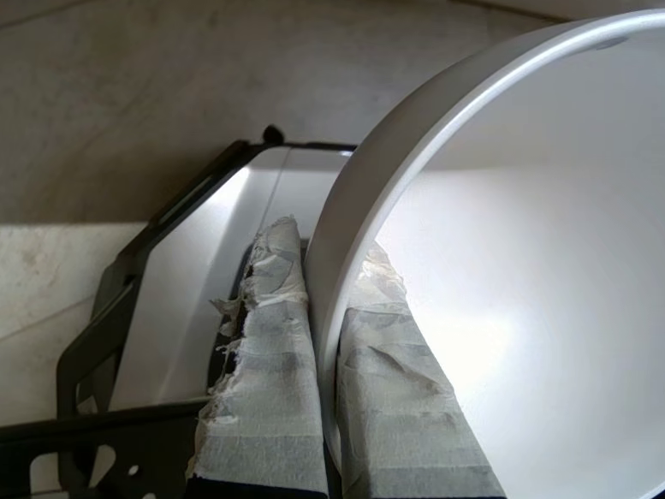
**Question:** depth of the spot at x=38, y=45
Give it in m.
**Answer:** 0.62 metres

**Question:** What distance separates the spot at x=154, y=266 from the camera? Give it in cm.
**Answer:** 50 centimetres

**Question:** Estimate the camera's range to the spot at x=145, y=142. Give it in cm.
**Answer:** 70 centimetres

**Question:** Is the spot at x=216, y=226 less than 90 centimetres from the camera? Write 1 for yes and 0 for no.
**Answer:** 1

